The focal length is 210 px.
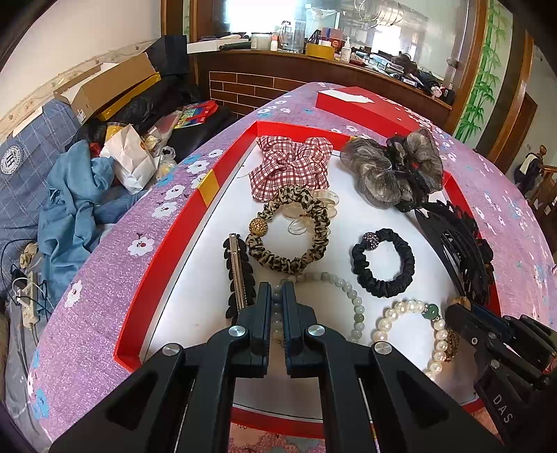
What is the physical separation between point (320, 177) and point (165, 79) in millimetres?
989

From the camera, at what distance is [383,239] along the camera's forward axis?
0.155 meters

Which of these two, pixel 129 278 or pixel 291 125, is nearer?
pixel 129 278

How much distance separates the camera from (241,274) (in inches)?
4.94

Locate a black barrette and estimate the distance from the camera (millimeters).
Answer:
(237, 275), 124 millimeters

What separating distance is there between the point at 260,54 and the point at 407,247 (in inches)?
35.11

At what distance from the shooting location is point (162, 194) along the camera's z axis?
0.578 ft

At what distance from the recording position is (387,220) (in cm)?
17.5

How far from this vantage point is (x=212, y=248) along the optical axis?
0.142m

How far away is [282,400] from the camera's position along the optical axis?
9.0 cm

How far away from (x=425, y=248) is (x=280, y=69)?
830 mm

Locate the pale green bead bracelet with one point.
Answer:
(359, 309)

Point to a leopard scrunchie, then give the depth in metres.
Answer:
[289,230], 0.157 metres

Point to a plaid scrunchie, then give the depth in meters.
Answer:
[292, 167], 0.161 meters

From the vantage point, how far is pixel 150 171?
0.622 m

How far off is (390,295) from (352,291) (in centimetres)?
2.9

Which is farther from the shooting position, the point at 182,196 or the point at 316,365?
the point at 182,196

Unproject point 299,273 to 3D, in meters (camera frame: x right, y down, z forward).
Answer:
(0.014, 0.026, 0.136)

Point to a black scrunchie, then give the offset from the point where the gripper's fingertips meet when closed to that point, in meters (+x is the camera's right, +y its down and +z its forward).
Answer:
(383, 266), offset (0.079, -0.010, 0.013)

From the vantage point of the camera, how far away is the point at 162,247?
115 millimetres

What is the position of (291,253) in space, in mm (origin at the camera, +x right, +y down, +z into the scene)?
(10, 14, 146)

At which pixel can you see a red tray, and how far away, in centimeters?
(195, 223), 14.7 centimeters
